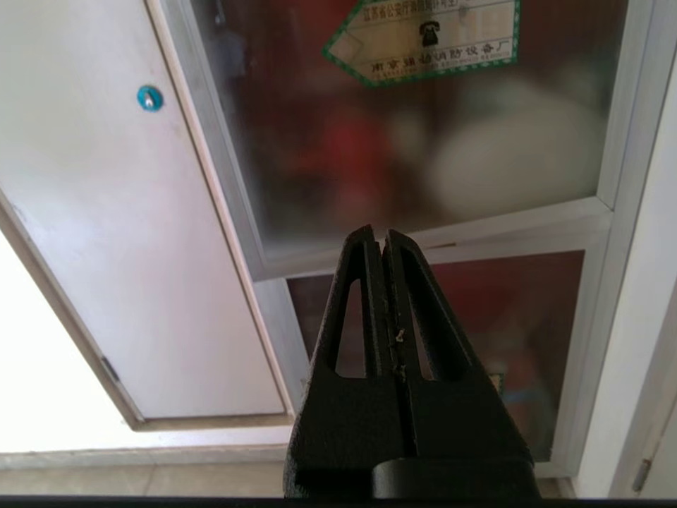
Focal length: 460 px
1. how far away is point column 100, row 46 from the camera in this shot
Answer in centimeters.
Roughly 87.4 cm from the viewpoint.
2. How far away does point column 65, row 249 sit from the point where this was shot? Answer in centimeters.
I'd estimate 114.4 cm.
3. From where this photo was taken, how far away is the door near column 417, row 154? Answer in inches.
Roughly 28.7 in.
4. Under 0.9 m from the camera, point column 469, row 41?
Yes.
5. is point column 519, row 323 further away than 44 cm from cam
Yes.
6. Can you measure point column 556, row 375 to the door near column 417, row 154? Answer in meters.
roughly 0.595 m
